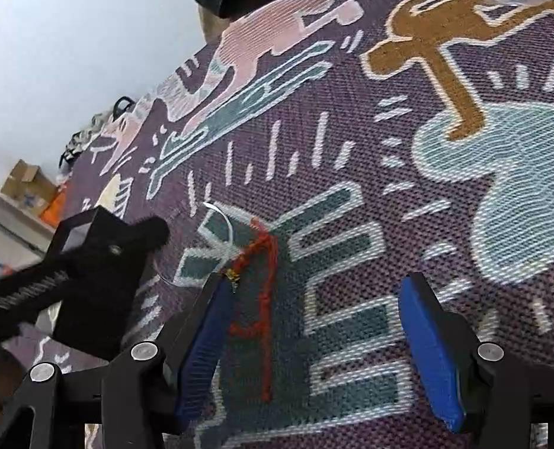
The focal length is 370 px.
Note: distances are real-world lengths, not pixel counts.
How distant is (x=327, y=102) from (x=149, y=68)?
1763 millimetres

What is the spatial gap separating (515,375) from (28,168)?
2.858 meters

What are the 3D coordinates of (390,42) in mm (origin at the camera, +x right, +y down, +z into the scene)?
(90, -146, 258)

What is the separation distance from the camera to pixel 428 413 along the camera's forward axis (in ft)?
0.409

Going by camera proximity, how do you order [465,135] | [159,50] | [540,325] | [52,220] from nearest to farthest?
[540,325], [465,135], [159,50], [52,220]

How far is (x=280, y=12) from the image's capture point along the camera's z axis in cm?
38.2

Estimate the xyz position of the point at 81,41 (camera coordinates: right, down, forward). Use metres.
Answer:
(-1.045, -0.911, 1.524)

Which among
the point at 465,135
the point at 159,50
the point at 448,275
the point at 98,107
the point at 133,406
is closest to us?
the point at 133,406

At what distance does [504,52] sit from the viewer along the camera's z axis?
18.4 centimetres

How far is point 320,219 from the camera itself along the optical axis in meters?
0.213

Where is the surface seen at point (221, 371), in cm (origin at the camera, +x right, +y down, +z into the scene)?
(-3.3, 8.5, 19.9)

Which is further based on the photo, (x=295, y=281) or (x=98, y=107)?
(x=98, y=107)

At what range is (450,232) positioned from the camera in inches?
6.28

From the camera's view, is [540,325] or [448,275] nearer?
[540,325]

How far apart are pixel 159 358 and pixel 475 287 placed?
12.7 centimetres

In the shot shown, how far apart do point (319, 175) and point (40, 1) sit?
1960 millimetres

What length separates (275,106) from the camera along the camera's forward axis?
0.997 feet

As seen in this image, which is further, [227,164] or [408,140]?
[227,164]

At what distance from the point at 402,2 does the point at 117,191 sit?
38.6 cm

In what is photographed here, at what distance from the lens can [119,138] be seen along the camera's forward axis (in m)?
0.518

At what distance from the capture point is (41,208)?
2.333 m

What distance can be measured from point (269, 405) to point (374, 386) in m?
0.057

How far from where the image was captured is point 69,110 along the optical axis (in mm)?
1860
